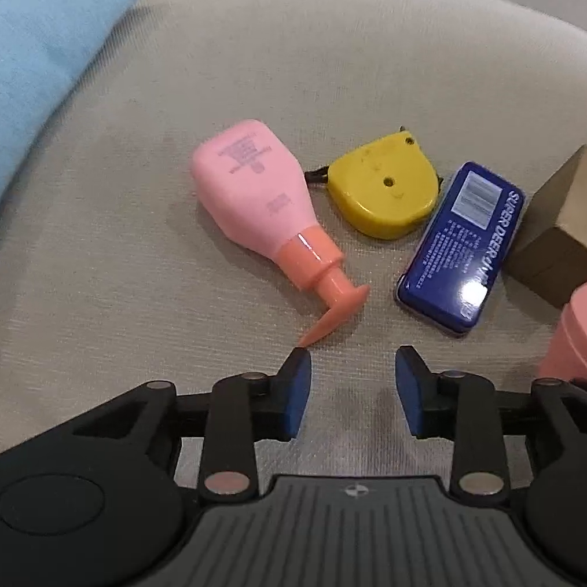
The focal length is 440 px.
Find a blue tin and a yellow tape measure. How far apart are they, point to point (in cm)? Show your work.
Blue tin: at (460, 245), depth ~ 19.5 cm
Yellow tape measure: at (382, 193), depth ~ 19.5 cm
Offset in the image plane ~ 4.3 cm
Depth offset = 19.5 - 19.5 = 0.0 cm
Distance = sqrt(offset in the image plane**2 + depth offset**2) = sqrt(4.3**2 + 0.0**2) = 4.3 cm
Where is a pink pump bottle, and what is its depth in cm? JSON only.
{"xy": [267, 216], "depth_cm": 16.5}
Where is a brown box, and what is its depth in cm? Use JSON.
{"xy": [579, 226], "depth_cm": 16.7}
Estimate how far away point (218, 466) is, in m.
0.067
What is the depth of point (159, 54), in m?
0.238
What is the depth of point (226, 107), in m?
0.227
